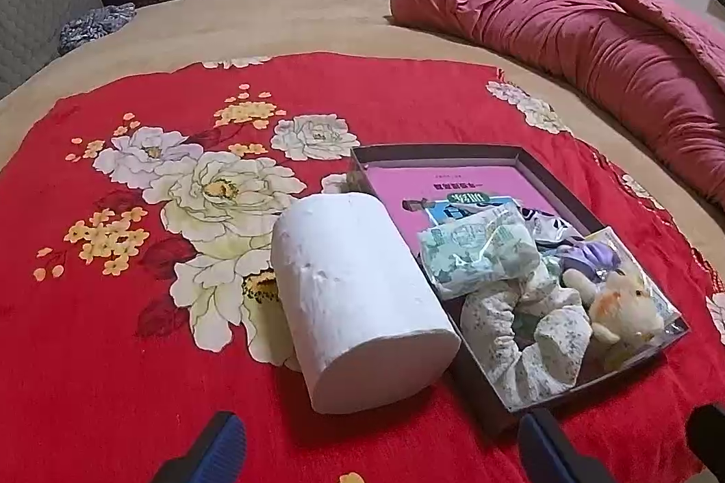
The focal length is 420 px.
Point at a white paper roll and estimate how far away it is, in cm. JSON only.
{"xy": [372, 332], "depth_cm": 21.2}
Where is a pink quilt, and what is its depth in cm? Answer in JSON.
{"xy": [646, 57], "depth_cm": 62.3}
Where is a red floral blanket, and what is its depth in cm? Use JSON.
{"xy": [106, 304], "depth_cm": 28.0}
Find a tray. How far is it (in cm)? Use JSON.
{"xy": [414, 178], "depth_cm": 43.5}
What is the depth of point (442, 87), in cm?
66.0
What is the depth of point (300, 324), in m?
0.24
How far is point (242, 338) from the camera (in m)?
0.28
